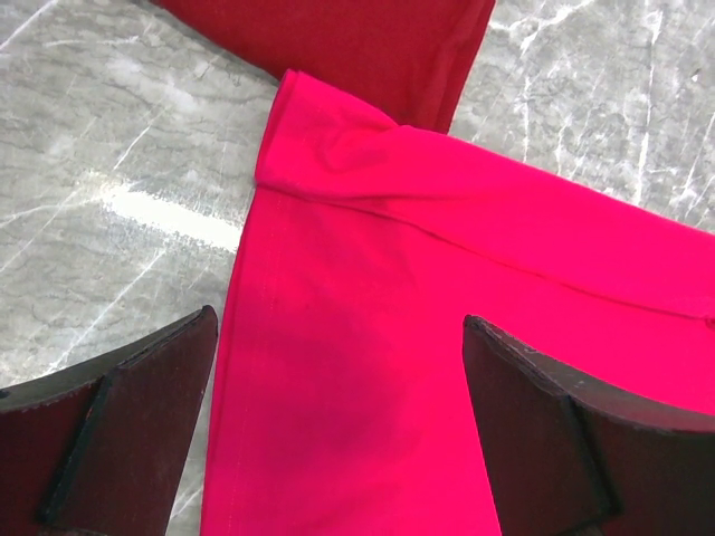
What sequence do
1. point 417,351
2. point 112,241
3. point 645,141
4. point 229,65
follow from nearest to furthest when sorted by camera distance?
1. point 112,241
2. point 229,65
3. point 417,351
4. point 645,141

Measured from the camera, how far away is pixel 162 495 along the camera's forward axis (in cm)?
11.1

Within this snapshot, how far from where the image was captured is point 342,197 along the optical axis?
26.5 centimetres

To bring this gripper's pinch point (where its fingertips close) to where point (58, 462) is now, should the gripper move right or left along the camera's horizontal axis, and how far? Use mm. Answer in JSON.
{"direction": "left", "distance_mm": 44}

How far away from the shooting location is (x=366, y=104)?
25.6 cm

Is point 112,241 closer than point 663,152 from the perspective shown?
Yes

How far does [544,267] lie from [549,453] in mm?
269

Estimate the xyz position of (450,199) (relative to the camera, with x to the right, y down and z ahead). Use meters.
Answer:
(0.062, -0.047, 0.288)

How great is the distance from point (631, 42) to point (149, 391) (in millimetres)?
451

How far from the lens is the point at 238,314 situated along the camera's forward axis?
0.850 feet

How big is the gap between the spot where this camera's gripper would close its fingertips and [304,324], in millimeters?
127

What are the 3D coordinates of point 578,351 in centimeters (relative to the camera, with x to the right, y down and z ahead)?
(17.6, 6.4, 34.3)

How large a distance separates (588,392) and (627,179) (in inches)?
14.00

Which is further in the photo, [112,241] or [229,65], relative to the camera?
[229,65]

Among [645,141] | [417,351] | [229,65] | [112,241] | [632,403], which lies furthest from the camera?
[645,141]

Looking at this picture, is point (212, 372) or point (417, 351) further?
point (417, 351)

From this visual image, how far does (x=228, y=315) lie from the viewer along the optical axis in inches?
10.15

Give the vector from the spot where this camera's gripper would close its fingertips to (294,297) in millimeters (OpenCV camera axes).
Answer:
(-32, -1, 121)

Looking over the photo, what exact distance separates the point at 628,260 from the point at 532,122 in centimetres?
14.0

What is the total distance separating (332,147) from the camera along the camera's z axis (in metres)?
0.255

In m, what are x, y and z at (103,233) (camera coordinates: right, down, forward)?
(-0.139, -0.020, 0.238)

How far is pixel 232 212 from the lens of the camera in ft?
0.857

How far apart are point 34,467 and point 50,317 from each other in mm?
198

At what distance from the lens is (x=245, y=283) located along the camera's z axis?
0.854ft

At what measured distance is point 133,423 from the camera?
96 millimetres

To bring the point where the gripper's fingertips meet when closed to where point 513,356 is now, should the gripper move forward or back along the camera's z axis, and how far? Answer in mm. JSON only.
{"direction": "back", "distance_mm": 46}

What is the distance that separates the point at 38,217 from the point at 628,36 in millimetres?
458
